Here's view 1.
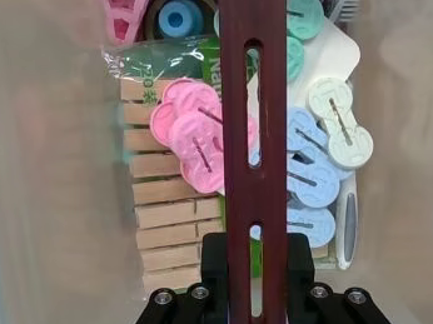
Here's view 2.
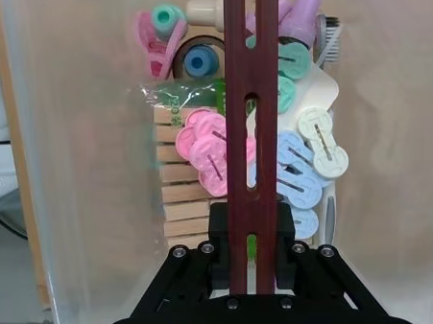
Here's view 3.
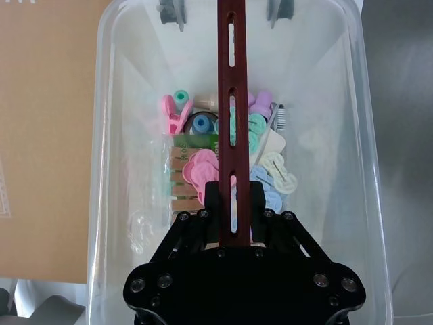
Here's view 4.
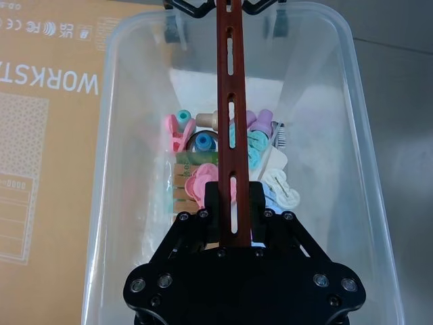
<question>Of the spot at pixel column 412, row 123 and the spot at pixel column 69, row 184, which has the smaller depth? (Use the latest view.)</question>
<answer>The spot at pixel column 69, row 184</answer>
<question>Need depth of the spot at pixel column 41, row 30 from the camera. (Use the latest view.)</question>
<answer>50.3 cm</answer>
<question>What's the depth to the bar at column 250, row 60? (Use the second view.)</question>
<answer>14.0 cm</answer>
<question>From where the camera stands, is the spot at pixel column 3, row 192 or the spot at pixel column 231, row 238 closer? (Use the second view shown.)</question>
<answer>The spot at pixel column 231, row 238</answer>
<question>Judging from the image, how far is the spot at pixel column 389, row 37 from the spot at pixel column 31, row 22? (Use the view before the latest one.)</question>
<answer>97.6 cm</answer>
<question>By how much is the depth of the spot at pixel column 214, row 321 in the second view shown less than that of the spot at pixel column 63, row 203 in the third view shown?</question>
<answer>34.9 cm</answer>
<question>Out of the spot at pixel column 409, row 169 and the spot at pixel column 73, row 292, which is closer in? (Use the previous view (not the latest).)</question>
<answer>The spot at pixel column 73, row 292</answer>
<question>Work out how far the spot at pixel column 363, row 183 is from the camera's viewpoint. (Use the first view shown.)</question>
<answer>33.1 cm</answer>
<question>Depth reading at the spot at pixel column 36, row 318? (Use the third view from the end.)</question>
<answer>96.8 cm</answer>
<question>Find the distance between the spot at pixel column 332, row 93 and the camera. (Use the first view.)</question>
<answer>27.5 cm</answer>
